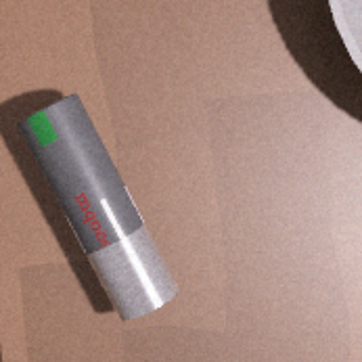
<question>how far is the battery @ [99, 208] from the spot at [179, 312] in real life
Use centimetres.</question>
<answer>5.0 cm</answer>
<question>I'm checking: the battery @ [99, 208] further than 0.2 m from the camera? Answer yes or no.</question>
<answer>yes</answer>
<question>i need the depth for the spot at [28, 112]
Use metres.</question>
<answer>0.314 m</answer>
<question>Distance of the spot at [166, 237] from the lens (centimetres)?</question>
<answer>32.2 cm</answer>
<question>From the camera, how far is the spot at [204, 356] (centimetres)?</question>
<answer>32.6 cm</answer>
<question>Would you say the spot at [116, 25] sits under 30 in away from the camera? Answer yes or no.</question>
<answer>yes</answer>
